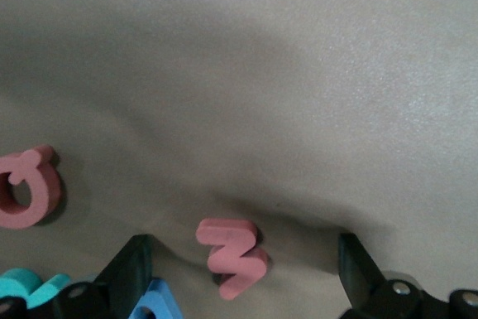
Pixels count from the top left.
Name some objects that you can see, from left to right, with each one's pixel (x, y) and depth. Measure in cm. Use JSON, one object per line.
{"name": "teal foam piece", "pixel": [21, 282], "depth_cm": 14.3}
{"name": "pink foam number", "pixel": [33, 166], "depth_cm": 13.1}
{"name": "pink foam number", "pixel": [235, 256], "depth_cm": 13.7}

